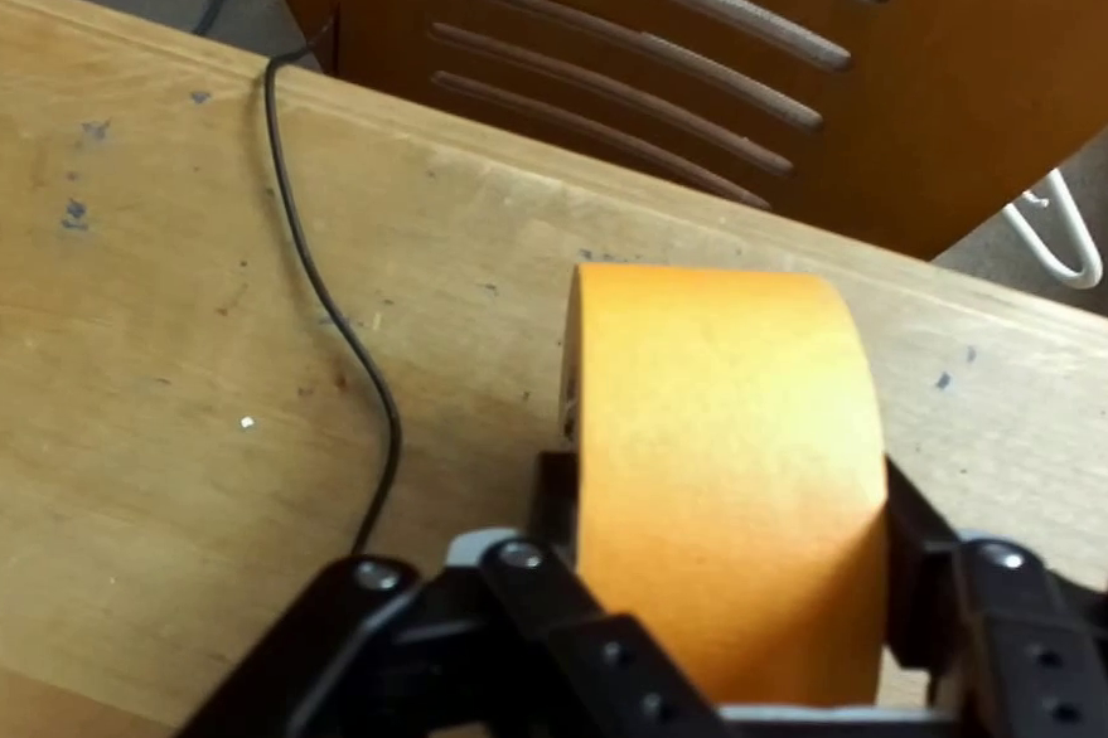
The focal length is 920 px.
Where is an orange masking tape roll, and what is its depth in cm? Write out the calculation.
Position in the image: (729, 441)
Endpoints: (576, 484), (885, 484)
Size in the image = 885 - 576 = 309 px
Actual size ≈ 4.9 cm
Depth = focal length × actual size / size in the image = 920 × 4.9 / 309 = 14.6 cm
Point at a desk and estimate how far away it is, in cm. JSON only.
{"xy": [101, 516], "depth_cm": 25.8}
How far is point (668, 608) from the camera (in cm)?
14.2
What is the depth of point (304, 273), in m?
0.27
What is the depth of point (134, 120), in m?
0.27
